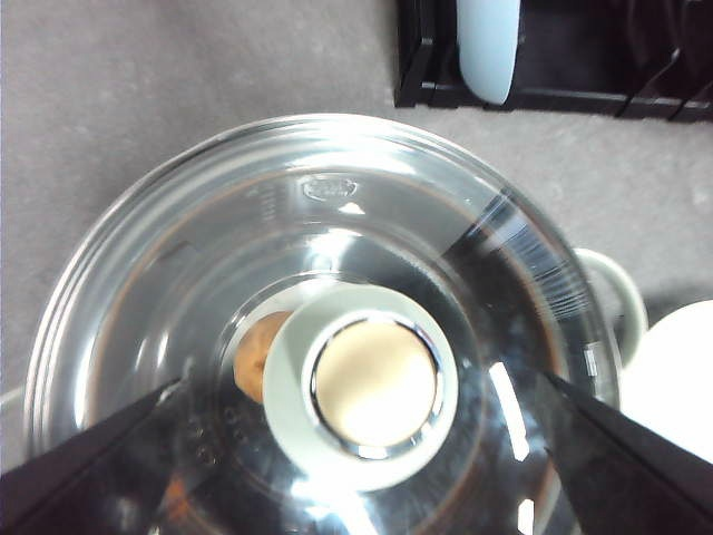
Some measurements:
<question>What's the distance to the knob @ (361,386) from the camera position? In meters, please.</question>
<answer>It's roughly 0.158 m from the lens.</answer>
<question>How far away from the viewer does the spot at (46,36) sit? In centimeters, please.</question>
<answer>36.9 cm from the camera.</answer>
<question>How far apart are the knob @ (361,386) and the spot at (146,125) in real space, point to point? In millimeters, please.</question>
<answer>296 mm or so.</answer>
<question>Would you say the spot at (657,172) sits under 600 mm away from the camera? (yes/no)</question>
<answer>Yes</answer>
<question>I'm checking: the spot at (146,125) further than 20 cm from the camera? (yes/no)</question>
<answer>Yes</answer>
